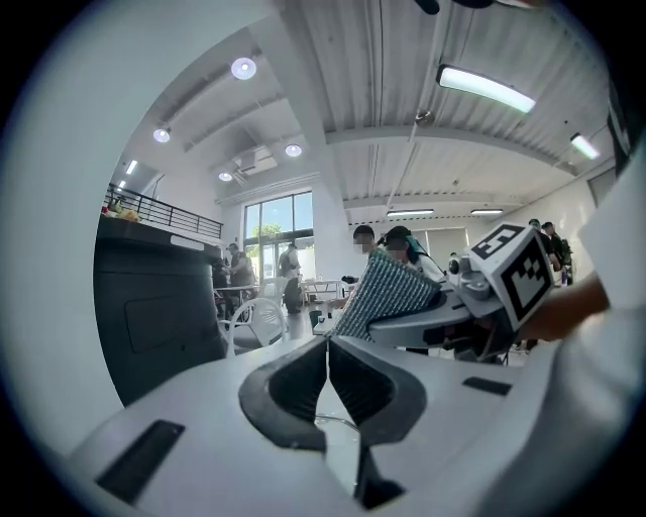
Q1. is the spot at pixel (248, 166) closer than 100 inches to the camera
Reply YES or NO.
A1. NO

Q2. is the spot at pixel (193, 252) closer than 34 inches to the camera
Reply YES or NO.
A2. YES

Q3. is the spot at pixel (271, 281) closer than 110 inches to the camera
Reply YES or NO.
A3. YES

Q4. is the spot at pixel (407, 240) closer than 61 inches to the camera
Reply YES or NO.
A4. YES

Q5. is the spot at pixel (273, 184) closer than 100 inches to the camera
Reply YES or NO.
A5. NO

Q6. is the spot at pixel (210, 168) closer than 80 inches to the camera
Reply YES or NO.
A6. NO

